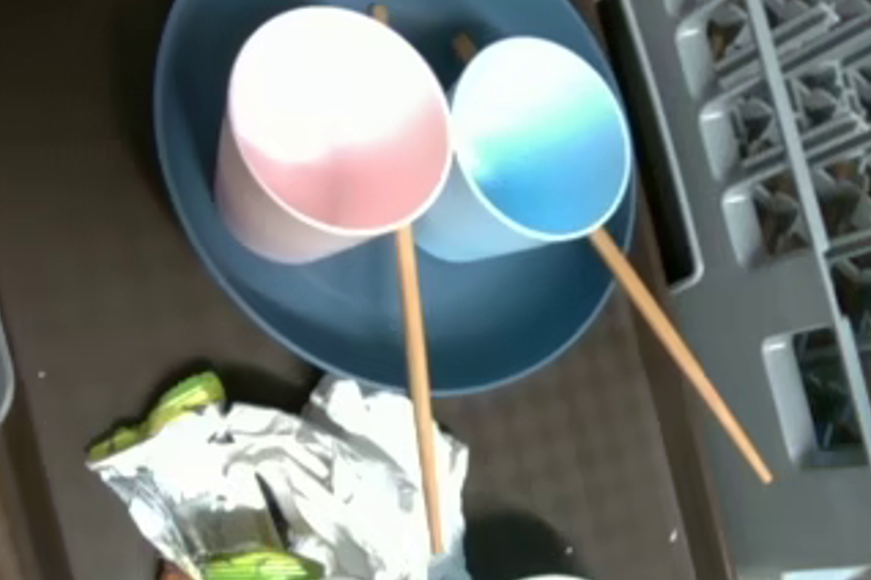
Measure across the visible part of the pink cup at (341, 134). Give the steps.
Real size ≈ 7.6 cm
Edges: (223, 134), (447, 134)
Size in the image = 447 - 223 = 224 px
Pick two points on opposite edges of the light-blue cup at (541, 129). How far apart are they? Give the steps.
Real size ≈ 8.1 cm
Edges: (510, 253), (563, 47)
Size in the image = √((563 - 510)² + (253 - 47)²) = 213 px
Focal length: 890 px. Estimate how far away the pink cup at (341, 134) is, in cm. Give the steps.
Depth = focal length × real size / size in the image = 890 × 7.6 / 224 = 30.2 cm
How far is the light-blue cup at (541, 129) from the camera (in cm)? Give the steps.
Depth = focal length × real size / size in the image = 890 × 8.1 / 213 = 33.8 cm
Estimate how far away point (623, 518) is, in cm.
43.1
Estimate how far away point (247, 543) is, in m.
0.345
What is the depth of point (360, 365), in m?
0.340
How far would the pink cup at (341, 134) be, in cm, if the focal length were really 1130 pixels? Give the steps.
Depth = focal length × real size / size in the image = 1130 × 7.6 / 224 = 38.3 cm
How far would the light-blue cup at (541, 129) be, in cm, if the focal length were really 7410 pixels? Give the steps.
Depth = focal length × real size / size in the image = 7410 × 8.1 / 213 = 281.8 cm
